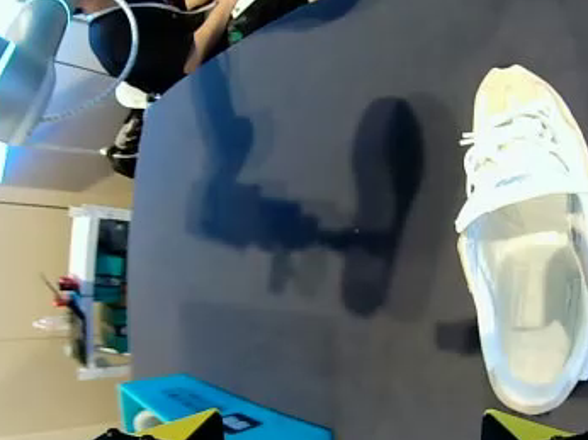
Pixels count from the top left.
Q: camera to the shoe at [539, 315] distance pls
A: about 21.3 centimeters
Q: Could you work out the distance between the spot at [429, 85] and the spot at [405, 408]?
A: about 35.5 centimeters
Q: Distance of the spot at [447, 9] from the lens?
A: about 36.0 centimeters
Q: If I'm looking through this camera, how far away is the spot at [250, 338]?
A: about 50.1 centimeters
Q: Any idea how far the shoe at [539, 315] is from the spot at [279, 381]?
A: about 34.9 centimeters
